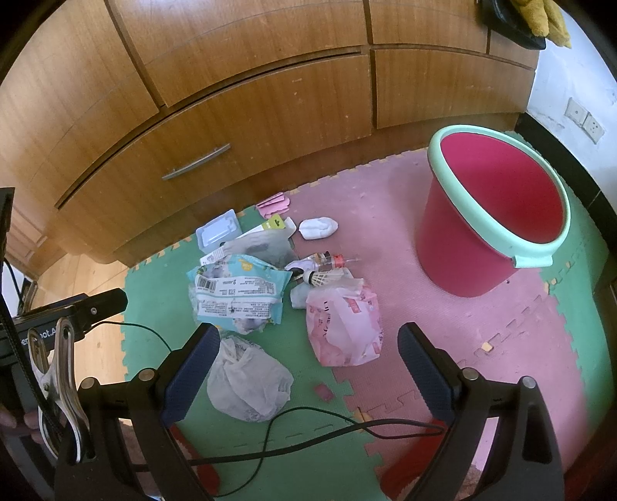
Q1. Which lies at a shorter distance from the camera: the bucket at (463, 247) or the pink bag at (343, 328)?
A: the bucket B: the pink bag
A1. A

Q2. how far is it the pink bag at (343, 328) to the bucket at (463, 247)
A: 206 mm B: 401 mm
A2. A

Q3. For this image, determine the depth of the spot at pixel (351, 409).
A: 352 mm B: 164 mm
A3. A

Q4. Does the spot at pixel (313, 318) or the spot at pixel (344, 187) sit farther from the camera?
A: the spot at pixel (313, 318) B: the spot at pixel (344, 187)
A4. B

Q5. How much is the distance from the spot at pixel (201, 81) to the spot at pixel (313, 318)?
A: 447 mm B: 875 mm
A5. A

Q6. So which is further, the spot at pixel (305, 55) or the spot at pixel (427, 126)?
A: the spot at pixel (427, 126) B: the spot at pixel (305, 55)
A6. A

Q7. distance from camera to the spot at pixel (474, 264)?
A: 277 mm B: 420 mm C: 636 mm
A7. A

Q8. What's the distance to the spot at pixel (201, 81) from the camera position?
A: 398 mm B: 202 mm C: 284 mm D: 559 mm
A8. C

